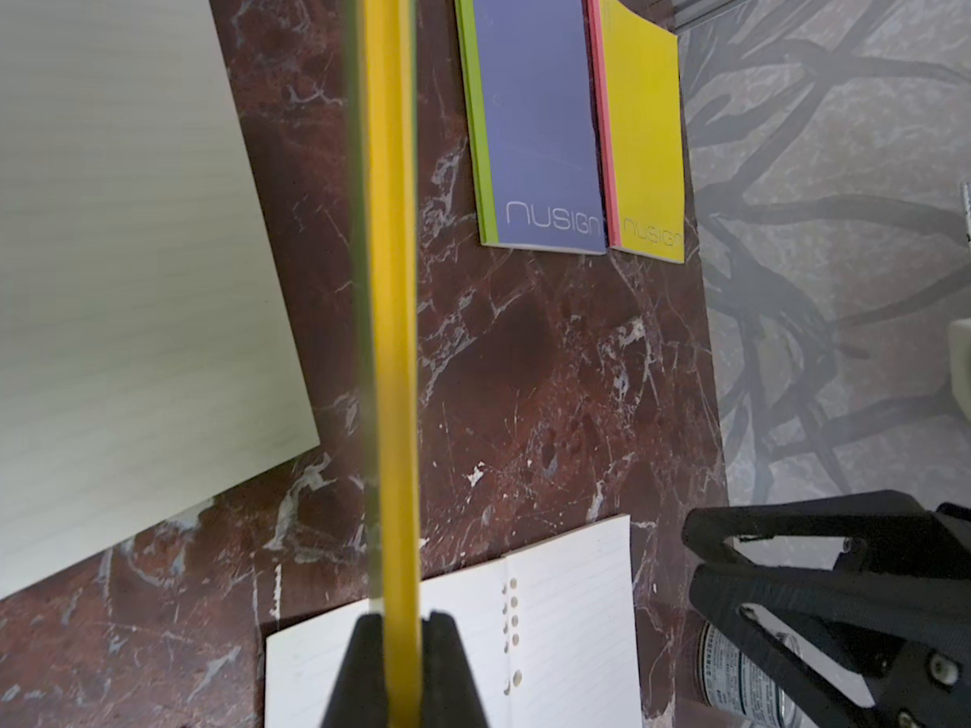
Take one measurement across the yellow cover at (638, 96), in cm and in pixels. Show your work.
Physical size ≈ 20.7 cm
Opposite edges: (630, 11), (653, 255)
Size in the image = √((653 - 630)² + (255 - 11)²) = 245 px
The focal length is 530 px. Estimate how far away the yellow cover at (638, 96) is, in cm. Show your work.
Depth = focal length · physical size / size in the image = 530 · 20.7 / 245 = 44.8 cm
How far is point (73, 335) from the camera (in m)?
0.166
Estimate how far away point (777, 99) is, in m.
0.591
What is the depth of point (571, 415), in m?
0.369
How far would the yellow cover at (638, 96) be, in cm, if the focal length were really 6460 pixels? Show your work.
Depth = focal length · physical size / size in the image = 6460 · 20.7 / 245 = 545.8 cm
